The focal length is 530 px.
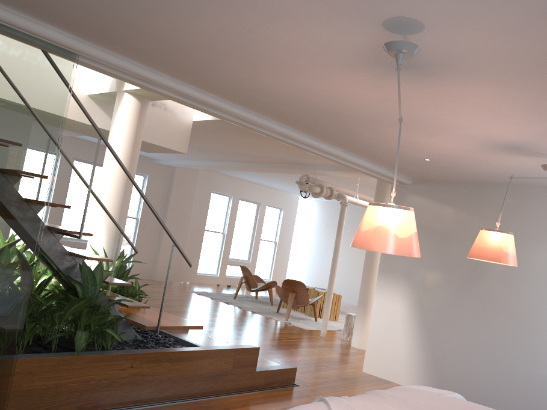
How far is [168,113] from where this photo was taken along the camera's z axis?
21.7ft

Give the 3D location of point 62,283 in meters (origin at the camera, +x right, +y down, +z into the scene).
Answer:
(-1.61, 0.60, 4.10)

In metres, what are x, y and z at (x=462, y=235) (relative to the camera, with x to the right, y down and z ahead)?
(2.06, 0.33, 5.81)

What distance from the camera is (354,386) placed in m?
5.58

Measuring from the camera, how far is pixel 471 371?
5.51 meters

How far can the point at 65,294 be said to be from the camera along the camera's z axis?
13.6 ft

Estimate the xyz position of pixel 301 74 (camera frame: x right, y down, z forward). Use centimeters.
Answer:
(17, -77, 315)

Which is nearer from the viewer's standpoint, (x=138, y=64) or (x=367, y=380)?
(x=138, y=64)

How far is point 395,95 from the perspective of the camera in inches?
128

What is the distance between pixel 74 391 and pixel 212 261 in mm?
10221

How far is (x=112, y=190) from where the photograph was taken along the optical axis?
208 inches

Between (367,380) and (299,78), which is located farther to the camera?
(367,380)

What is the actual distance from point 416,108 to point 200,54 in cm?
142

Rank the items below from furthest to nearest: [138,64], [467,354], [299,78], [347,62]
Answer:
[467,354] > [138,64] > [299,78] > [347,62]

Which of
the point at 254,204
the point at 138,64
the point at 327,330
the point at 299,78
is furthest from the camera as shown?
the point at 254,204

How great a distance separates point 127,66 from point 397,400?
264 cm

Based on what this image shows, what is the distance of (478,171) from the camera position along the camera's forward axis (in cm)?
516

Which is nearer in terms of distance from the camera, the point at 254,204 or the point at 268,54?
the point at 268,54

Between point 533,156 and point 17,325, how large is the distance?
3.86m

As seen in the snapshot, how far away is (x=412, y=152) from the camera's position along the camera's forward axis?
4824mm

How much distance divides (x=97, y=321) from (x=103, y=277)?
1.07 ft

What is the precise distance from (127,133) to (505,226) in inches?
157

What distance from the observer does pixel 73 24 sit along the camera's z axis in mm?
2971
